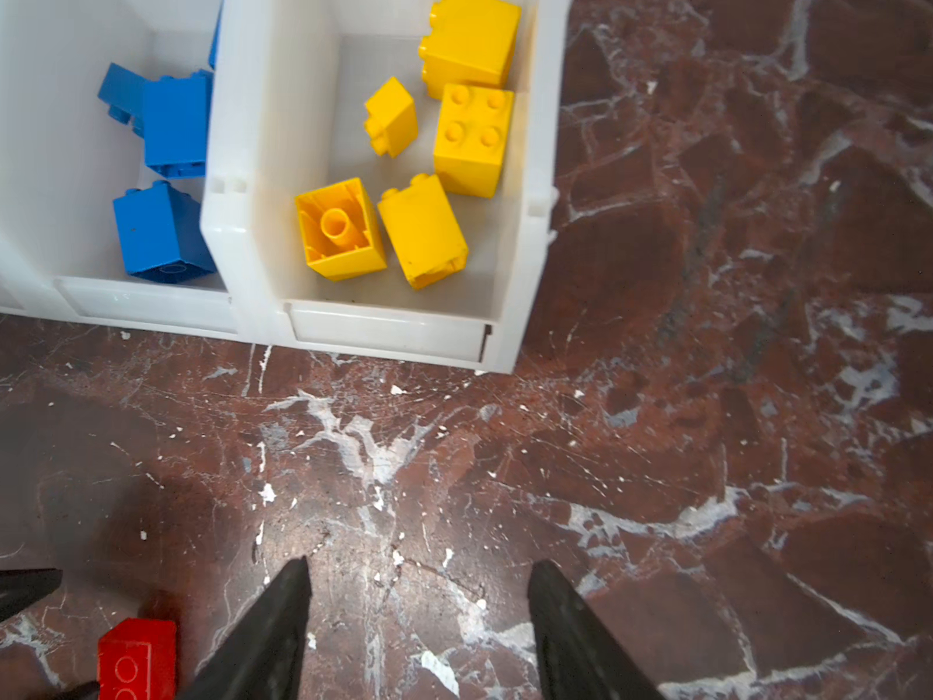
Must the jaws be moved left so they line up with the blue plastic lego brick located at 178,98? yes
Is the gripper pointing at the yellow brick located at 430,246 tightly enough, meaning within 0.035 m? no
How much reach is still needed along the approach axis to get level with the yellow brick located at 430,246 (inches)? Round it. The yellow brick located at 430,246: 5 in.
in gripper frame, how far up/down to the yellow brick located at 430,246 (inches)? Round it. The gripper should go 2 in up.
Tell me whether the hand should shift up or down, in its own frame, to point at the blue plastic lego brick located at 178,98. The gripper should go up.
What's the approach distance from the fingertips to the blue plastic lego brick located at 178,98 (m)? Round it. 0.15 m more.
